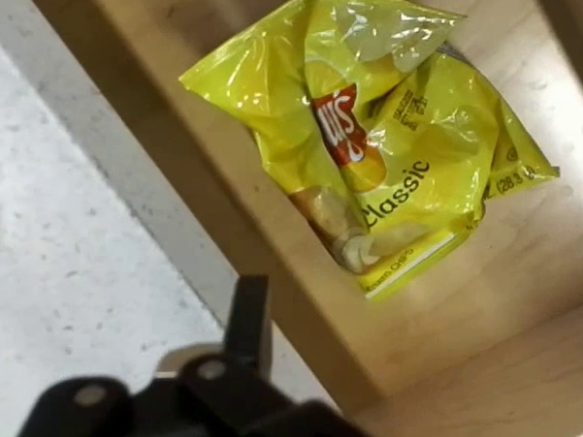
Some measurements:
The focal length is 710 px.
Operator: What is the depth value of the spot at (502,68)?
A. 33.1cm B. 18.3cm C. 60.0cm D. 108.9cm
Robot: A
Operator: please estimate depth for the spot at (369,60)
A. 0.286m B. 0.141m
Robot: A
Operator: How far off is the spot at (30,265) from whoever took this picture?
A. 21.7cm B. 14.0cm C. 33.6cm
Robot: A
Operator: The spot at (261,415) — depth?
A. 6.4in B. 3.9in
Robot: B
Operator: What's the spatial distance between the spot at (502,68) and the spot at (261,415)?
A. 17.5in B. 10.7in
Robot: B
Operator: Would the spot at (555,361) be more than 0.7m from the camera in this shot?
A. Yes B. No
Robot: B
